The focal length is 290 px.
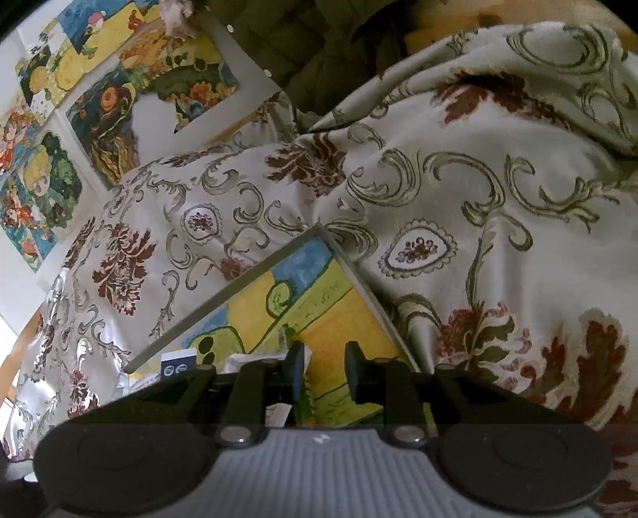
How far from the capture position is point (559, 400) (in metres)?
0.090

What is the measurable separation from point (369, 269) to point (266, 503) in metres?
0.207

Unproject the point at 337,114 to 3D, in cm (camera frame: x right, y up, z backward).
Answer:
(2.3, 25.8, -41.9)

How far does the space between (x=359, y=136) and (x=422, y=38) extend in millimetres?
160

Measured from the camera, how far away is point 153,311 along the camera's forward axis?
0.381m

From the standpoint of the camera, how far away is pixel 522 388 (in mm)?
110

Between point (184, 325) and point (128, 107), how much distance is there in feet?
2.547

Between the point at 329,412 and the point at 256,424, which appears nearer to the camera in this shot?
the point at 256,424

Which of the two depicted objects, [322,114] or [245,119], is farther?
[245,119]

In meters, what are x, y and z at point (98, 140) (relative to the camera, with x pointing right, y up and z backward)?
(-0.715, 0.434, -0.664)

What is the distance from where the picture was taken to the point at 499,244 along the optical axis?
0.160 metres

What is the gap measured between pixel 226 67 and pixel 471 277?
0.875 m

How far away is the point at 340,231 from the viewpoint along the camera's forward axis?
11.97 inches

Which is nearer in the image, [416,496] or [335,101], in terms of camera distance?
[416,496]

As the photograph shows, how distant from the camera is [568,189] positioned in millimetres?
131

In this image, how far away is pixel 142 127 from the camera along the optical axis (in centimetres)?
69.4

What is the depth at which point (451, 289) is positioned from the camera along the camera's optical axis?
0.600 feet

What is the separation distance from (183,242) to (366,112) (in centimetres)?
32.3

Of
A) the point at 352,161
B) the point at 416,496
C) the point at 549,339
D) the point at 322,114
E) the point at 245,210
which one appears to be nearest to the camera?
the point at 416,496

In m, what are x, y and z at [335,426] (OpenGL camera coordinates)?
(0.008, -0.100, -0.180)

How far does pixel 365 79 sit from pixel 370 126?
13.9 cm

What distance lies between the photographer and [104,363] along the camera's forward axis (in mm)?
361

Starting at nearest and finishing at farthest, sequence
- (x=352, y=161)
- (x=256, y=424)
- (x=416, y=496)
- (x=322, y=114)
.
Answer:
(x=416, y=496), (x=256, y=424), (x=352, y=161), (x=322, y=114)
